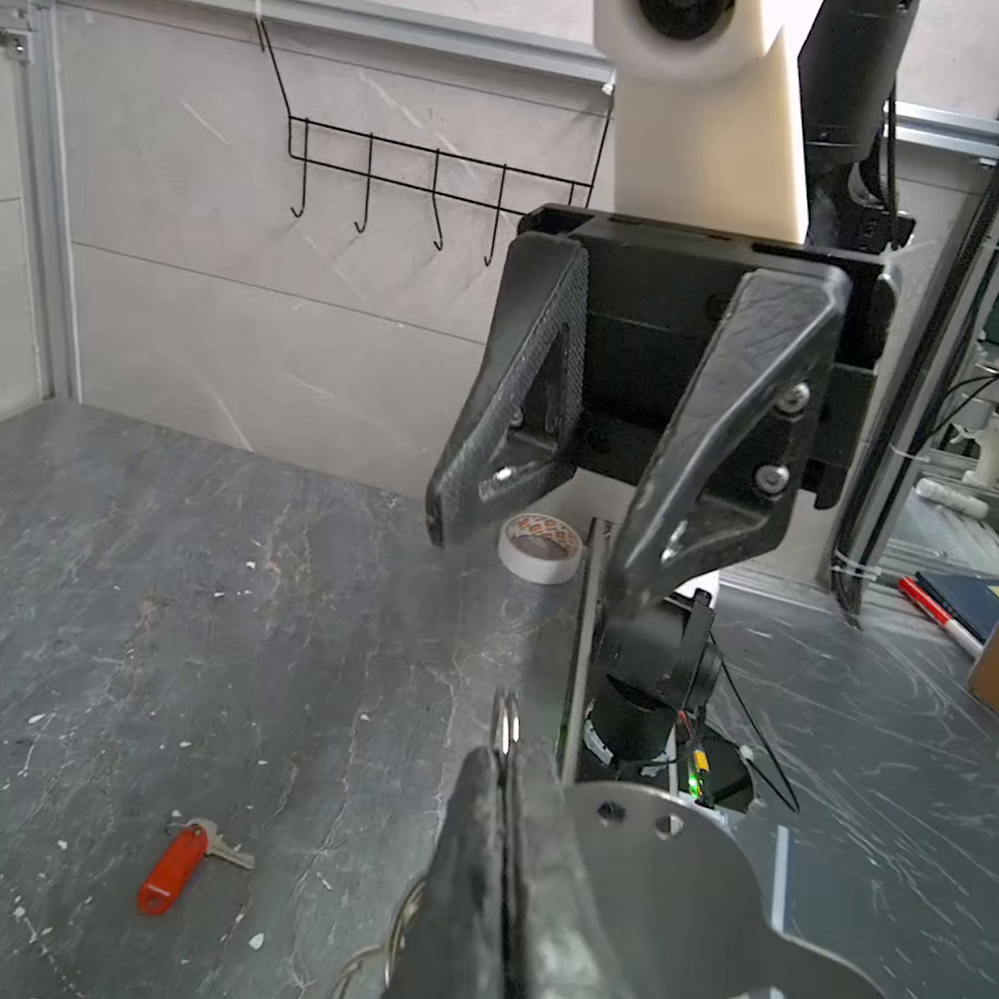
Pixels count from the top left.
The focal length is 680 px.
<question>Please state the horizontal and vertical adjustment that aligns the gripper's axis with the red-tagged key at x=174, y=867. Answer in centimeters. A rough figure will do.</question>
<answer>You'd move 20 cm to the left and 32 cm down.</answer>
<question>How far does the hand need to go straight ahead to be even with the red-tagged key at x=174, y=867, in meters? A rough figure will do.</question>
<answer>0.19 m from the fingertips.</answer>
